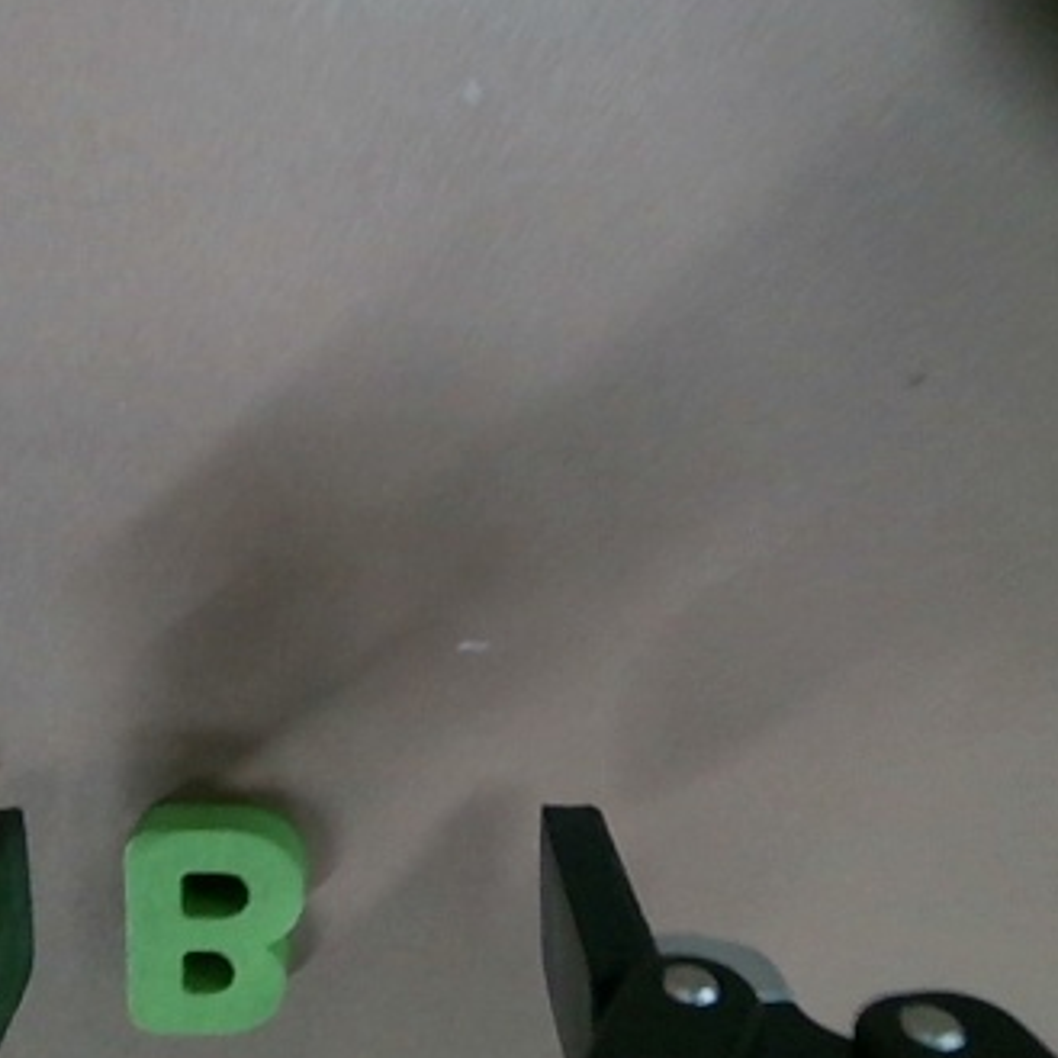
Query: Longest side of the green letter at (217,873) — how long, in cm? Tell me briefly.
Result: The object referred to as the green letter at (217,873) is roughly 3.4 centimeters long.
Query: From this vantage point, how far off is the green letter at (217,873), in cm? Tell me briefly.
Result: From the viewpoint of this photo, the green letter at (217,873) is 17.2 centimeters away.
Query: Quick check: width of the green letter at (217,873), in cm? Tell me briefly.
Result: Measured across, the green letter at (217,873) comes to 2.4 centimeters.
